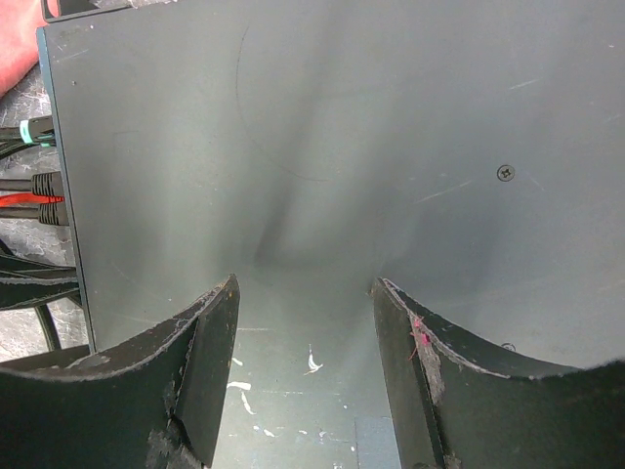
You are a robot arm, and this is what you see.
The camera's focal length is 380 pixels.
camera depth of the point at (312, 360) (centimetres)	16.4
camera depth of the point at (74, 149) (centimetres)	17.0
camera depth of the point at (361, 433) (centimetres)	16.4
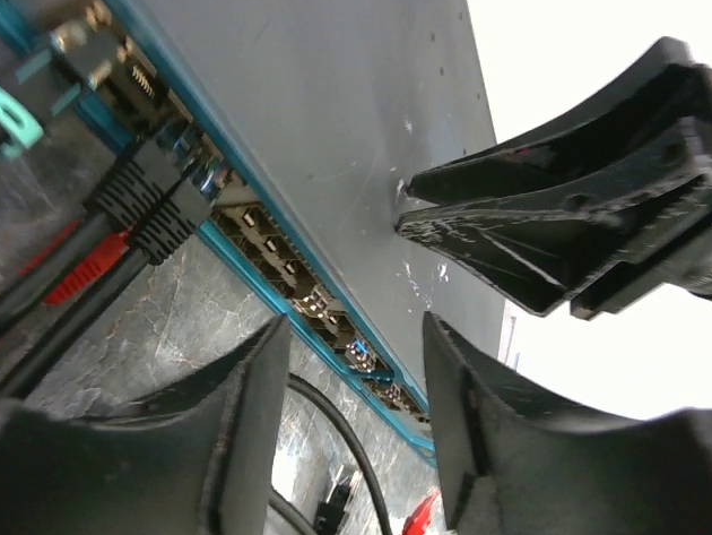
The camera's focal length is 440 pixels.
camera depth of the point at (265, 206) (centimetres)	14.0
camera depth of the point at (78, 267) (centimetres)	11.2
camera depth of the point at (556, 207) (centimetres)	16.6
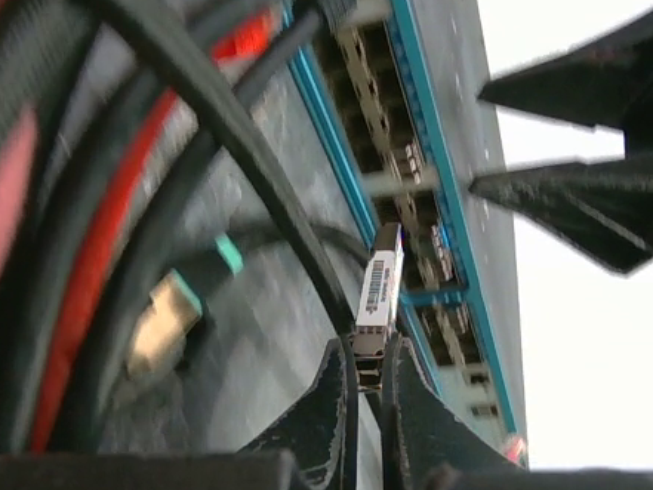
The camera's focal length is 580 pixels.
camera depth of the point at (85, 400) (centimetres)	8.3
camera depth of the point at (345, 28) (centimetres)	18.6
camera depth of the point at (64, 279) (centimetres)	8.6
